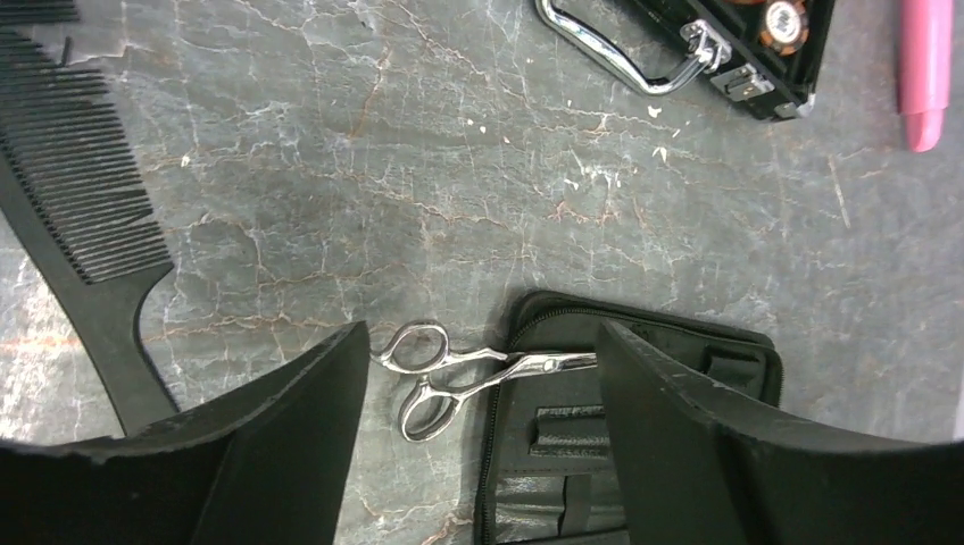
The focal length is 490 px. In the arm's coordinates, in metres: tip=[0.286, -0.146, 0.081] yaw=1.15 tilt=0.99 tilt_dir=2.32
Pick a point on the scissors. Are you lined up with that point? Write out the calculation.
Scissors: pixel (533, 363)
Going straight down, the gripper lands at: (397, 317)
Gap right in the image ≈ 0.066 m
Gap up in the image ≈ -0.024 m
Image right, in the arm's axes = (cos(yaw), sin(yaw)) = (cos(1.15), sin(1.15)) = (0.408, 0.913)
Image up, in the arm's axes = (-sin(yaw), cos(yaw)) = (-0.913, 0.408)
Move = gap right × image right + gap up × image up = 0.066 × (0.408, 0.913) + (-0.024) × (-0.913, 0.408) = (0.049, 0.050) m
Goal = tip + move = (0.286, -0.146) + (0.049, 0.050) = (0.335, -0.096) m
Distance to move = √(0.049² + 0.050²) = 0.070 m
Lined up (within 0.02 m)? 0.070 ≥ 0.02, so no
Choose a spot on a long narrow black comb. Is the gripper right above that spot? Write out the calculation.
Long narrow black comb: pixel (75, 204)
Going straight down, the gripper lands at: (397, 317)
Gap right in the image ≈ -0.108 m
Gap up in the image ≈ 0.040 m
Image right, in the arm's axes = (cos(yaw), sin(yaw)) = (cos(1.15), sin(1.15)) = (0.408, 0.913)
Image up, in the arm's axes = (-sin(yaw), cos(yaw)) = (-0.913, 0.408)
Move = gap right × image right + gap up × image up = -0.108 × (0.408, 0.913) + 0.040 × (-0.913, 0.408) = (-0.081, -0.082) m
Goal = tip + move = (0.286, -0.146) + (-0.081, -0.082) = (0.205, -0.228) m
Distance to move = √((-0.081)² + (-0.082)²) = 0.115 m
Lined up (within 0.02 m)? 0.115 ≥ 0.02, so no
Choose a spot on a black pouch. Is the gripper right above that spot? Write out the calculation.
Black pouch: pixel (547, 500)
Going straight down, the gripper lands at: (397, 317)
Gap right in the image ≈ 0.079 m
Gap up in the image ≈ -0.096 m
Image right, in the arm's axes = (cos(yaw), sin(yaw)) = (cos(1.15), sin(1.15)) = (0.408, 0.913)
Image up, in the arm's axes = (-sin(yaw), cos(yaw)) = (-0.913, 0.408)
Move = gap right × image right + gap up × image up = 0.079 × (0.408, 0.913) + (-0.096) × (-0.913, 0.408) = (0.120, 0.033) m
Goal = tip + move = (0.286, -0.146) + (0.120, 0.033) = (0.406, -0.113) m
Distance to move = √(0.120² + 0.033²) = 0.124 m
Lined up (within 0.02 m)? 0.124 ≥ 0.02, so no
